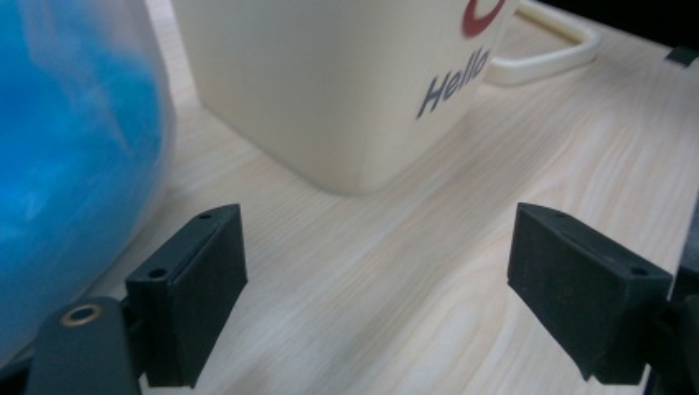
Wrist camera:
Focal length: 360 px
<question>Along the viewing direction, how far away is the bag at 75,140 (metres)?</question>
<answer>About 0.088 m from the camera.</answer>
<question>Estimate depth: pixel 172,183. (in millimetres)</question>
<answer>The depth is 172 mm.</answer>
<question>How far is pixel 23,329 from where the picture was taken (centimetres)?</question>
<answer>Maybe 9.2 cm.</answer>
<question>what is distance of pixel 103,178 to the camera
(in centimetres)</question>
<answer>Roughly 9.5 cm from the viewpoint.</answer>
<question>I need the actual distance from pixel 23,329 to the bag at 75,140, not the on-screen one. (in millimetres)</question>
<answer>I get 51 mm.</answer>
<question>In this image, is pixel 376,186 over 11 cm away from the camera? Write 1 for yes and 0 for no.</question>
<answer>1</answer>
